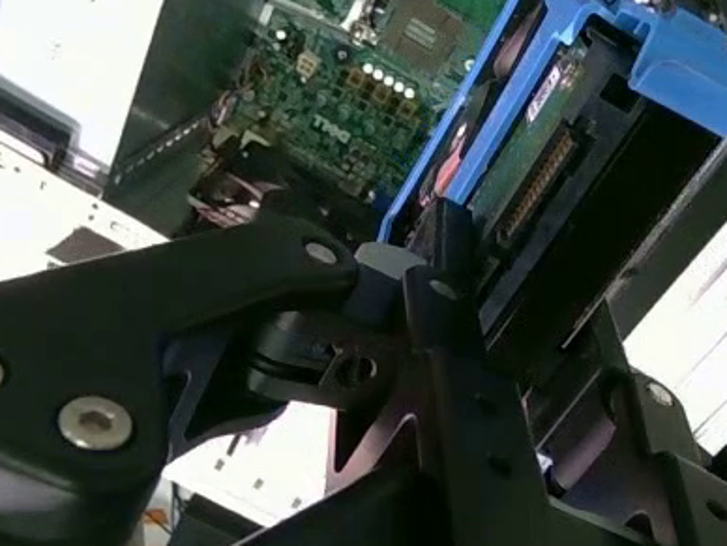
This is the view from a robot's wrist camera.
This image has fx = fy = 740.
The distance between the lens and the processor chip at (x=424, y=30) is 44.4 centimeters.
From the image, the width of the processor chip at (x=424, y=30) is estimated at 4.2 centimeters.
